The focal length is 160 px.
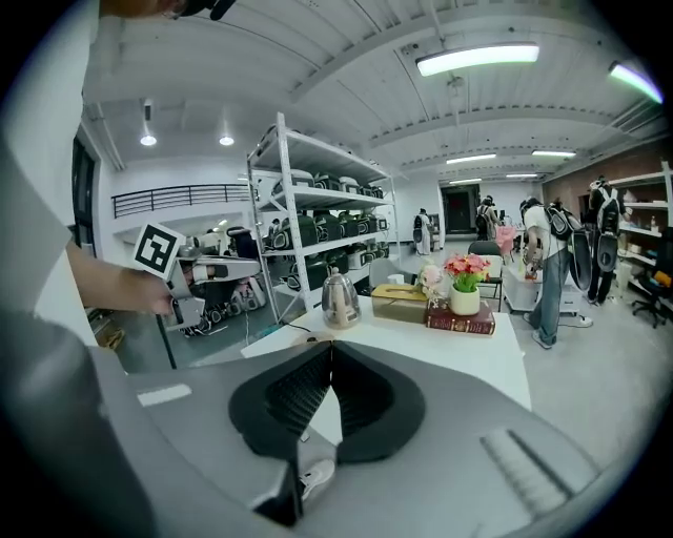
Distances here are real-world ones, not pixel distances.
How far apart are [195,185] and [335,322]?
24.246 ft

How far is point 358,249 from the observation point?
1.854m

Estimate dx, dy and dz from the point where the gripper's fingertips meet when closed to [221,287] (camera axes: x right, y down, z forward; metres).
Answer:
(-0.187, -0.011, 0.136)

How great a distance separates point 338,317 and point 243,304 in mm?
1759

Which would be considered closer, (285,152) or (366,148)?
(285,152)

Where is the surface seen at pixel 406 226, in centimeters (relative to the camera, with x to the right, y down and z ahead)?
(267.1, -135.4, 542.8)

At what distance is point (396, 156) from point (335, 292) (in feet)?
14.782

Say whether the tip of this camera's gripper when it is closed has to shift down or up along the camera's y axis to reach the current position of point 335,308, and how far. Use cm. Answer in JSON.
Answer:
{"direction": "down", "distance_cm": 11.1}

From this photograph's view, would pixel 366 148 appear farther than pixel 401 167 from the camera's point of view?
No

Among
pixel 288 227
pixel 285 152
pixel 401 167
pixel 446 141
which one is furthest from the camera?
pixel 401 167

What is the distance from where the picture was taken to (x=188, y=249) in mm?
186

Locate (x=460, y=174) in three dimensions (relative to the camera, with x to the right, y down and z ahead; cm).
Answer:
(436.2, -305.0, 419.7)

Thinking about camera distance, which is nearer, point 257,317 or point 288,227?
point 288,227

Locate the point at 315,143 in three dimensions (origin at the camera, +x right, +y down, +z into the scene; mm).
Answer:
(-138, -970, 1104)

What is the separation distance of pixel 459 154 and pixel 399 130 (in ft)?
7.160

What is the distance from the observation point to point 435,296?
0.463 m

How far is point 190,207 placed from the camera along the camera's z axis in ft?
15.688

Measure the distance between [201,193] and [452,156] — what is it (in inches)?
338.40

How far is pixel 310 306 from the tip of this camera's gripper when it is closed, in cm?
105.4

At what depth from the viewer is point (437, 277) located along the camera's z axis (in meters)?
0.467

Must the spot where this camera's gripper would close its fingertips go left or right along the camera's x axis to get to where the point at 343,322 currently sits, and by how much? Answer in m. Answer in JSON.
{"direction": "right", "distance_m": 0.045}

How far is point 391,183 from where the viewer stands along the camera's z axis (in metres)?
2.288

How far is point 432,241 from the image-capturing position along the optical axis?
481.1cm

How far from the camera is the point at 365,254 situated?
1.947 metres

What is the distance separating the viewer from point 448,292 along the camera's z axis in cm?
48.3

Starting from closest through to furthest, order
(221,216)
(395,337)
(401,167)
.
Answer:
(395,337)
(401,167)
(221,216)

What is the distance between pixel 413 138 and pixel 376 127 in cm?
96.9
